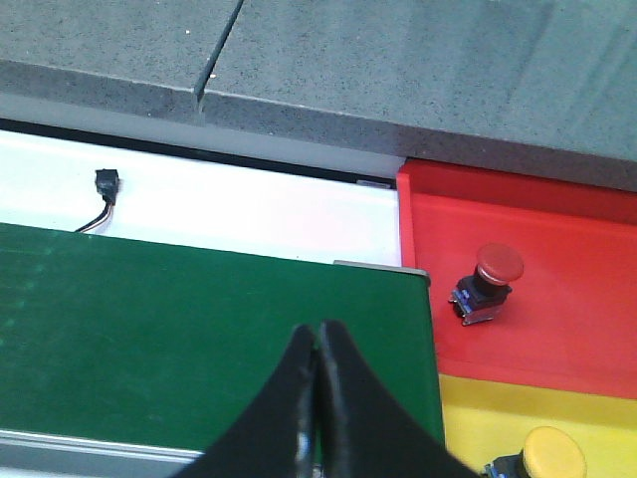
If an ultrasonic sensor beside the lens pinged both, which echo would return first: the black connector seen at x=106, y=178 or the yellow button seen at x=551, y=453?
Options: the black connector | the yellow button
the yellow button

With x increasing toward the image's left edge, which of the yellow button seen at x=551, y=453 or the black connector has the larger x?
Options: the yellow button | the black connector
the black connector

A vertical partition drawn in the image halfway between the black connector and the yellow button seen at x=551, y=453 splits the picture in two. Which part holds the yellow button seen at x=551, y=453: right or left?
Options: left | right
right

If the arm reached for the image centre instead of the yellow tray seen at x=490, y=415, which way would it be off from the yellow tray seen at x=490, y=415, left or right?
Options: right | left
left

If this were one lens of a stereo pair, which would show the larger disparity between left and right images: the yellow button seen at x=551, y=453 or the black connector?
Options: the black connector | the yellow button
the yellow button

